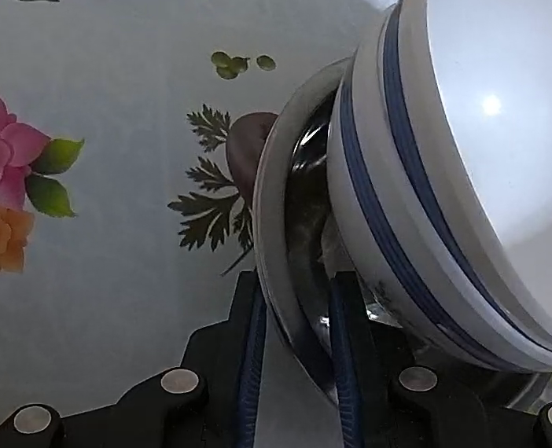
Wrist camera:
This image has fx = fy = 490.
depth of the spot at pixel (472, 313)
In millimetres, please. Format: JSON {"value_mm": 86}
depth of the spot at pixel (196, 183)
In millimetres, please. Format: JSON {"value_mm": 153}
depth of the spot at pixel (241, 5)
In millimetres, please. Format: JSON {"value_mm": 182}
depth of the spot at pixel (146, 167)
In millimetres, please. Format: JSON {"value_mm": 147}
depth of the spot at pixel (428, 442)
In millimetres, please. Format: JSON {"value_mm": 68}
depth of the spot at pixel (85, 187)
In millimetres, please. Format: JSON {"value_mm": 137}
